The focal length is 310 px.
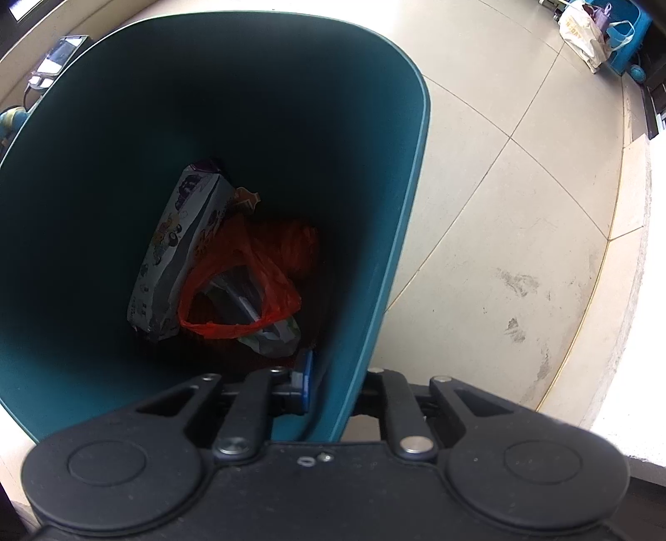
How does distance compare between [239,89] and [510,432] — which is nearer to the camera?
[510,432]

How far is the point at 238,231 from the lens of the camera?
10.82 inches

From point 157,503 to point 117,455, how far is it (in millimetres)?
17

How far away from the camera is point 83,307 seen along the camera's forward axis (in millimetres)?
190

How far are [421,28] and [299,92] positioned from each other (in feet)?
2.04

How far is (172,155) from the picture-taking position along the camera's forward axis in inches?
8.39

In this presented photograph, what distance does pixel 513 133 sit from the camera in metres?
0.45

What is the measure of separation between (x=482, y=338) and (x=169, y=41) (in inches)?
17.73

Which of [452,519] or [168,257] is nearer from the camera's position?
[452,519]

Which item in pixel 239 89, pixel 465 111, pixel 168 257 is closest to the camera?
pixel 239 89

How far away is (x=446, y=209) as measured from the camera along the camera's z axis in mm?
407

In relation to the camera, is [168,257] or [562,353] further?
[562,353]

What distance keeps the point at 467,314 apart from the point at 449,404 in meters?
0.34

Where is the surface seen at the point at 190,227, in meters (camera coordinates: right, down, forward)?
(-0.116, -0.048, 0.243)

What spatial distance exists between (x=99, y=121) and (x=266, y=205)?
17.1cm

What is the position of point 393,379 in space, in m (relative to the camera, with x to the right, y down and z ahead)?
(0.021, 0.030, 0.094)

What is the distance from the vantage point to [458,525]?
3.4cm

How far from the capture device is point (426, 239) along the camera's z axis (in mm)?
397

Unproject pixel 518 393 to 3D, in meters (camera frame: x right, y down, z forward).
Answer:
(0.272, 0.155, 0.360)

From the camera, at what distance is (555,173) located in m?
0.43

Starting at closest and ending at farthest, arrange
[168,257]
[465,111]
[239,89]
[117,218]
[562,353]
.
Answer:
[239,89]
[117,218]
[168,257]
[562,353]
[465,111]

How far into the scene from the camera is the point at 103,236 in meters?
0.20

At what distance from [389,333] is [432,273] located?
0.10 m
